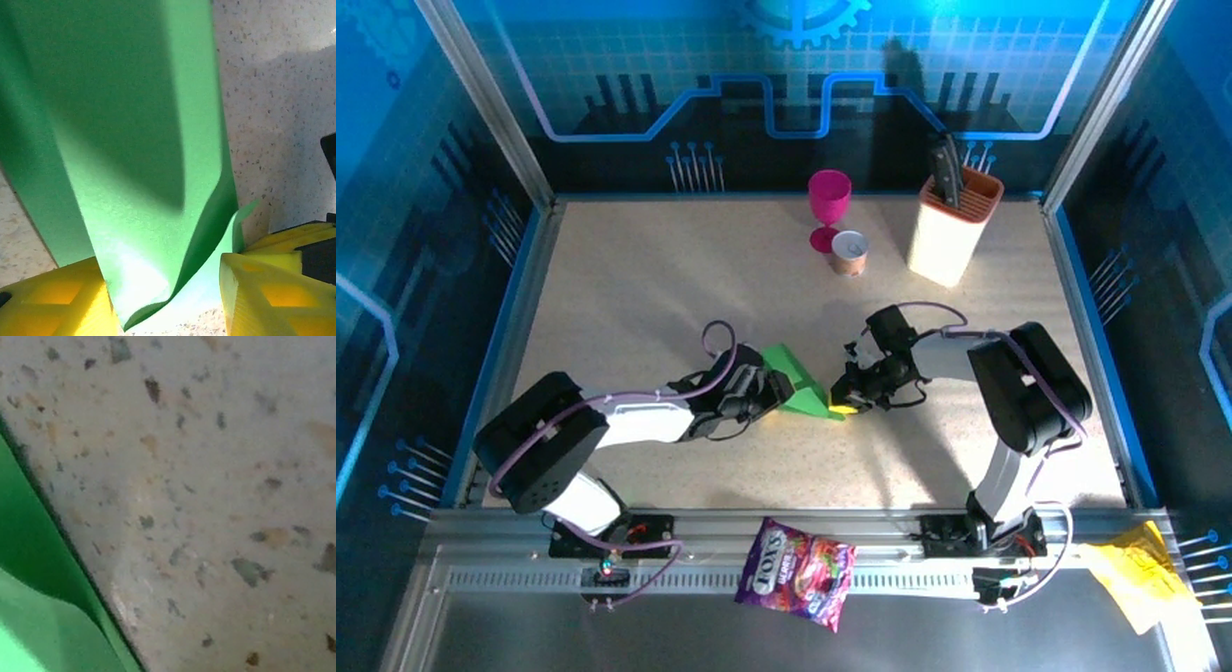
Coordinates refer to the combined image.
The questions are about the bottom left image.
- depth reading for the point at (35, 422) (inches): 3.0
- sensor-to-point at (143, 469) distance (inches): 2.6
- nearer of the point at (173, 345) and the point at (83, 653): point at (173, 345)
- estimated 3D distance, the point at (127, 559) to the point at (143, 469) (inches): 0.6
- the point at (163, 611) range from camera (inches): 2.9
